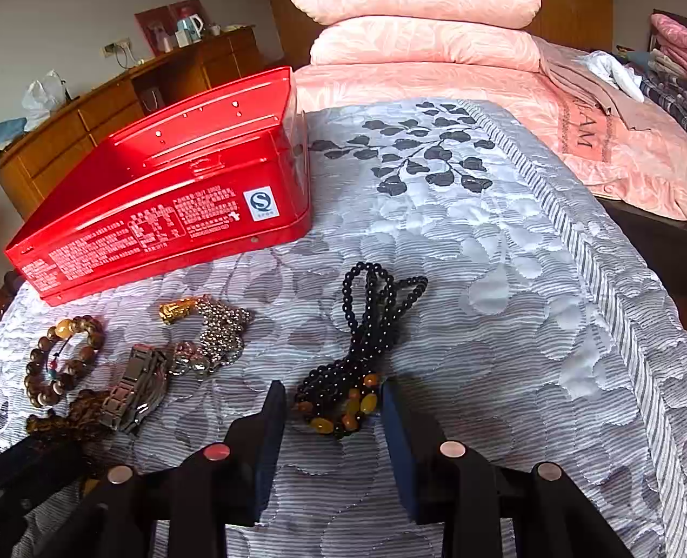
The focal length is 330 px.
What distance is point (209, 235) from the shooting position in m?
0.18

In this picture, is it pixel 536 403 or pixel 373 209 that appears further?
pixel 373 209

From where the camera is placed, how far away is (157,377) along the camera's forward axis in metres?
0.14

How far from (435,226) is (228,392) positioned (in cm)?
14.0

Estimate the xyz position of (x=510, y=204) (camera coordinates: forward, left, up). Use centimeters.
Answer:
(19.0, -10.7, 4.9)

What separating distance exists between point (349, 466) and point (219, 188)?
0.477 feet

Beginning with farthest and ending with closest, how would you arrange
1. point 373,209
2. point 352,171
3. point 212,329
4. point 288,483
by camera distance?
point 352,171 → point 373,209 → point 212,329 → point 288,483

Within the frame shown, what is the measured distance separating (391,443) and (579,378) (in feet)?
0.28

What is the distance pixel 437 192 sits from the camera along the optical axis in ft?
0.69

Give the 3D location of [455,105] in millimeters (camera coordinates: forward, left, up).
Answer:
(329, -129, 201)

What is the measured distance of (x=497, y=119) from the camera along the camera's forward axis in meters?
0.29

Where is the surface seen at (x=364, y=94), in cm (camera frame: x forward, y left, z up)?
(64.2, -4.8, 40.0)

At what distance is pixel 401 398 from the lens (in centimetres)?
10.2

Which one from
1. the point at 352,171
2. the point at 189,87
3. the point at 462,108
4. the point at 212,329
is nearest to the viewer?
the point at 212,329

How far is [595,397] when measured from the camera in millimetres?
101

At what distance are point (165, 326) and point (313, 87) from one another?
698mm

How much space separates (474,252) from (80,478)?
0.762 feet

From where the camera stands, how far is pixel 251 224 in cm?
18.2

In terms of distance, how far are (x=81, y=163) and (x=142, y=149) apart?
8.7 cm

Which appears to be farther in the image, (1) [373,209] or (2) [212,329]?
(1) [373,209]

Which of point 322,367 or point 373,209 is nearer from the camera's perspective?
point 322,367

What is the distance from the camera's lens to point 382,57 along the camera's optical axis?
2.418 feet

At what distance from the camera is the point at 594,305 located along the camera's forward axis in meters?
0.13
